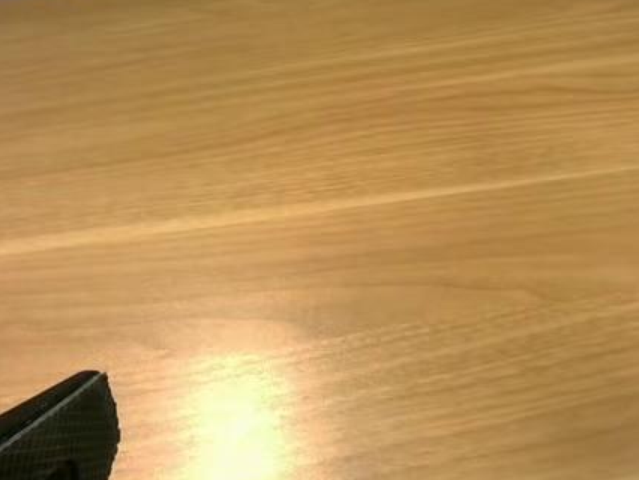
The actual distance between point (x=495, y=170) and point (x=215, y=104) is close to 19.4 centimetres.
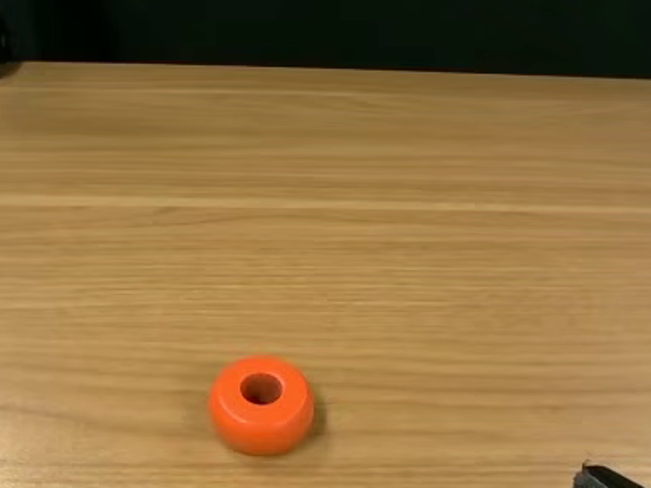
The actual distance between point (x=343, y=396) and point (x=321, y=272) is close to 8.9 centimetres.
